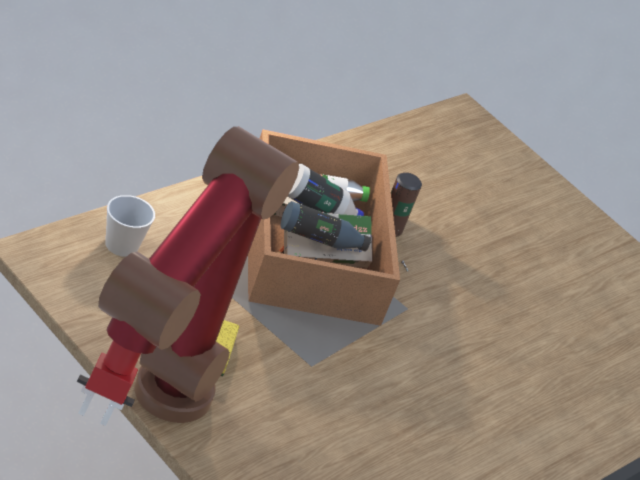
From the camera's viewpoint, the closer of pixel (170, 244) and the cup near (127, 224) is pixel (170, 244).
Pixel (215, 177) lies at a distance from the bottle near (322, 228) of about 0.6 m.
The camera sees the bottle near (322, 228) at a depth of 3.2 m.
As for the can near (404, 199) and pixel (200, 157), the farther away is pixel (200, 157).
